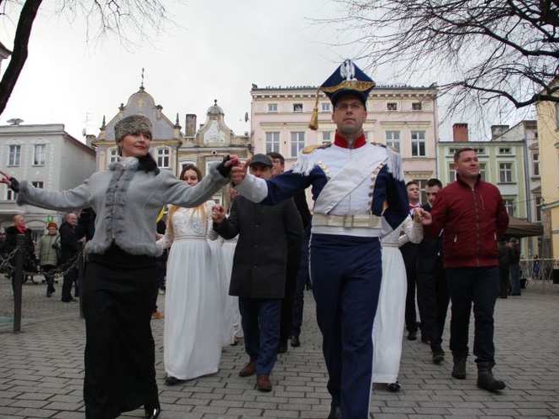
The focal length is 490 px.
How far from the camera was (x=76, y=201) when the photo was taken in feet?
11.7

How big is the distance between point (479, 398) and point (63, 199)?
3.80m

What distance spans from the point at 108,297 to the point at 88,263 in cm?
33

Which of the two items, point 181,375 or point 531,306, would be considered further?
point 531,306

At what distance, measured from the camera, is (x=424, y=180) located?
42170 mm

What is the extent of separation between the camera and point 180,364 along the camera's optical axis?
4748 millimetres

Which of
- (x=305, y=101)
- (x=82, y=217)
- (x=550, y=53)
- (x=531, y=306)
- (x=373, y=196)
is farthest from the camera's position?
(x=305, y=101)

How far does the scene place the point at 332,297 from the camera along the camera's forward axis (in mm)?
3313

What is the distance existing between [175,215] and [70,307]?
7.05 metres

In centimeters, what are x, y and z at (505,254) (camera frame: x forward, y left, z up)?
(1584, -725, -143)

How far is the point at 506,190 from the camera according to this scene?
4651cm

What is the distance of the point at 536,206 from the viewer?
4558cm

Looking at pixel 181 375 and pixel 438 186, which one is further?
pixel 438 186

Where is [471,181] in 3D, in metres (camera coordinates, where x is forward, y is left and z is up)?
(5.17, -2.02, 0.29)

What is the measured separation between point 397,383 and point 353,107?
8.71 ft

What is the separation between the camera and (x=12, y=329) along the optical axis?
7.53 m

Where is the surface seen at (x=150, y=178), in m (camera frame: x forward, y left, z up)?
(3.57, 0.93, 0.23)

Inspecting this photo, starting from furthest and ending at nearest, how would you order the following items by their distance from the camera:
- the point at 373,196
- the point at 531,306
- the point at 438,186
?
the point at 531,306
the point at 438,186
the point at 373,196

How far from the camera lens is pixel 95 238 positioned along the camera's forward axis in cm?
342

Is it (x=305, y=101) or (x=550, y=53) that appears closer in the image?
(x=550, y=53)

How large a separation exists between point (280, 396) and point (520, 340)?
4673mm

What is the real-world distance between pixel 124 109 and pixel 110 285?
43944mm

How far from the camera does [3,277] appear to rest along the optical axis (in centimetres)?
2211
